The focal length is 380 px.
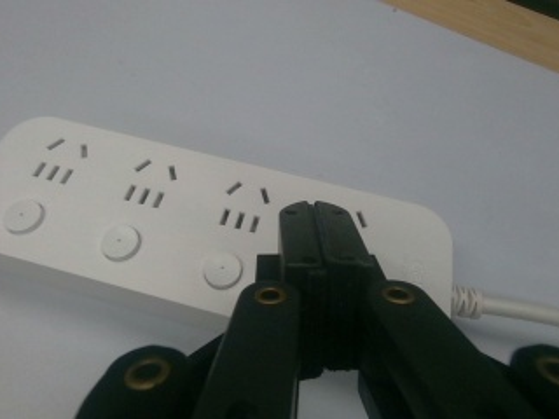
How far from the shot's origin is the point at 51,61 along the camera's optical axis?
234 mm

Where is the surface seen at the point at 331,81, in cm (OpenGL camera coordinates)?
(3.2, 8.1, -24.1)

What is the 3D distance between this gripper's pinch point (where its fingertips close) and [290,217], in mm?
12

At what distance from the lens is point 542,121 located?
0.235m

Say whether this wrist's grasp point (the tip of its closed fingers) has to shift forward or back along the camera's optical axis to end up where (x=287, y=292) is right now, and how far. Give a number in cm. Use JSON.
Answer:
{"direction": "back", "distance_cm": 4.0}

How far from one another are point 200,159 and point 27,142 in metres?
0.077

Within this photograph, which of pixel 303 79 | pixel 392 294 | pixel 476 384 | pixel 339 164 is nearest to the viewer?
pixel 476 384

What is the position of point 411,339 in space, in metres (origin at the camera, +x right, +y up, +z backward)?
(0.021, -0.021, -0.061)

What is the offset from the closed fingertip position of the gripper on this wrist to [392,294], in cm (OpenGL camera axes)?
(1.6, -1.0, 3.9)

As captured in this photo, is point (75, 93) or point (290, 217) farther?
point (75, 93)

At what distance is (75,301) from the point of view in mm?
166

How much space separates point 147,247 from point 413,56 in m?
0.213

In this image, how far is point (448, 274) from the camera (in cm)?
15.3

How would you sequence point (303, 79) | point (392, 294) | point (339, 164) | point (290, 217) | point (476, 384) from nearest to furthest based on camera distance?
1. point (476, 384)
2. point (392, 294)
3. point (290, 217)
4. point (339, 164)
5. point (303, 79)

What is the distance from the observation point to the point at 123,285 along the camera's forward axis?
0.139 metres

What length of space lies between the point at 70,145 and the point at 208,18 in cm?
15.0

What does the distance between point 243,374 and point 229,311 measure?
0.281ft

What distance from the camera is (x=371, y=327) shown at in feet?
0.230

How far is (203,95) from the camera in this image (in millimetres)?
228

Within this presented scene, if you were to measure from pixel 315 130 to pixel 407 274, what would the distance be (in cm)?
10.5

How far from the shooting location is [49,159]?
162 mm

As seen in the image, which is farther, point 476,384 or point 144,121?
point 144,121

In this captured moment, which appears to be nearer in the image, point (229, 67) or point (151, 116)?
point (151, 116)

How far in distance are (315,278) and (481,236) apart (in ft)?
0.504

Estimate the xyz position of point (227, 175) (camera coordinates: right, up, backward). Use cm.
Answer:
(-2.3, 1.5, -16.5)

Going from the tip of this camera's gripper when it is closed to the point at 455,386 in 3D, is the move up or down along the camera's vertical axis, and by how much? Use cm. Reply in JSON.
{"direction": "down", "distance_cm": 1.7}

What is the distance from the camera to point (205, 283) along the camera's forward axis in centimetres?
14.2
